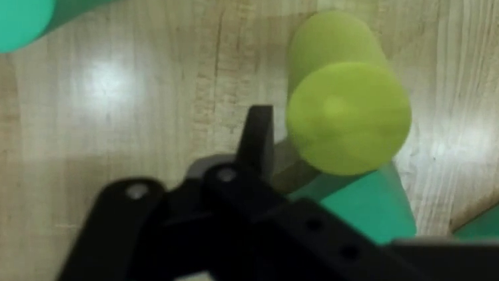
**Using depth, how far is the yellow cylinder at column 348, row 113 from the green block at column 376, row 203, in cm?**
Roughly 7.2 cm

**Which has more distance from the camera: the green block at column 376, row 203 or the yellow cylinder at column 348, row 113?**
The green block

